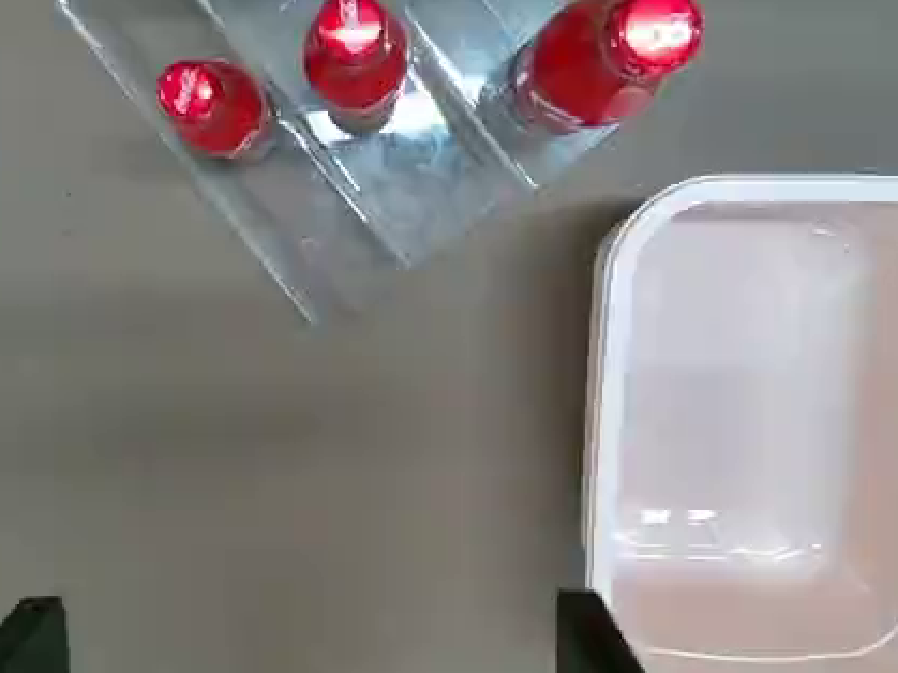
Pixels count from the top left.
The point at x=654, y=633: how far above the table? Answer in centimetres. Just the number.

7.5

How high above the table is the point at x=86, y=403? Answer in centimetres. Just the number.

0.0

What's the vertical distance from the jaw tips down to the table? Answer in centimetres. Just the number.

45.8

